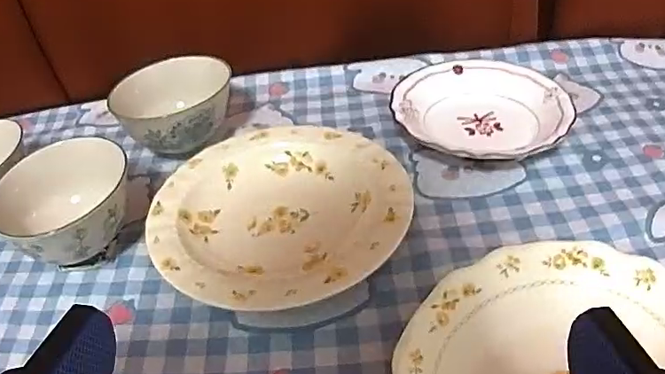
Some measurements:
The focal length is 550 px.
Swinging the camera right or left: which one points it more away from the large bowl at column 59, row 206?
Answer:
Right
If someone blew on the white scalloped plate at column 478, row 110 from the side facing away from the middle of the photo, which way would it drift in the image, left or right?
Answer:
Left
Would the NumPy slice img[:, :img.shape[1] // 2] include the white scalloped plate at column 478, row 110?
Answer:
No
